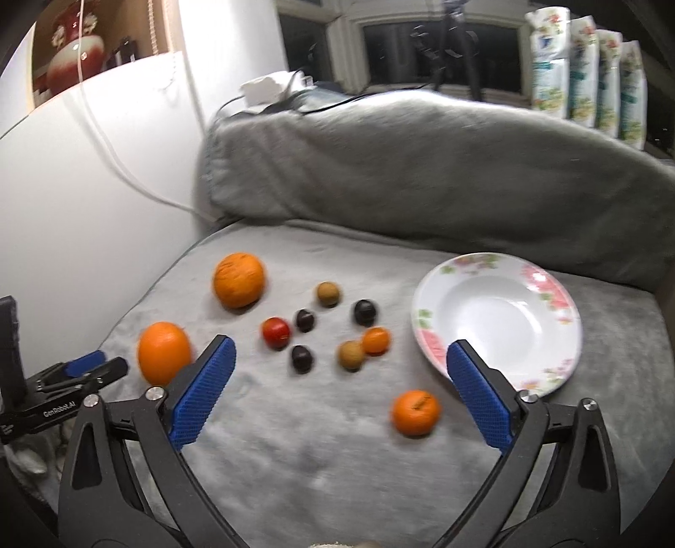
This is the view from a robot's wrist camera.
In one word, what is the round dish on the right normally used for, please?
Eating
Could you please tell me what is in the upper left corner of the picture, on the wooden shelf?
It is a shiny red vase-like ornament with a pale pattern.
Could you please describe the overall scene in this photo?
A gripper with blue pads reaches over a soft grey cover on which several round, fruit-like items and a dish are laid out. The cover rises into a padded ridge at the back, with windows behind it. A white surface stands on the left, and some patterned packets are at the upper right.
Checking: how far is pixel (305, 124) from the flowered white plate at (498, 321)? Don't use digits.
thirty-four centimetres
